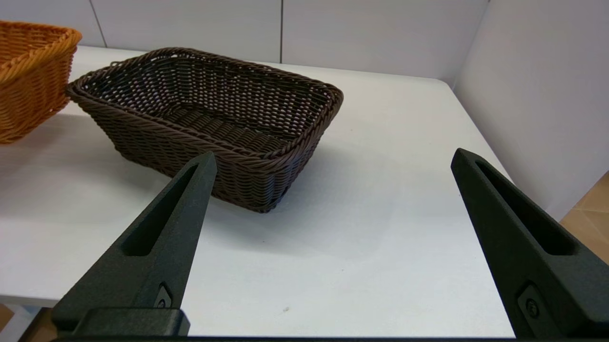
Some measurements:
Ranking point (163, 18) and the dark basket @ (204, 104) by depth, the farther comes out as point (163, 18).
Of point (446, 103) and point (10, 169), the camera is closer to point (10, 169).
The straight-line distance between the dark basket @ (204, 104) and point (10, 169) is 10.1 in.
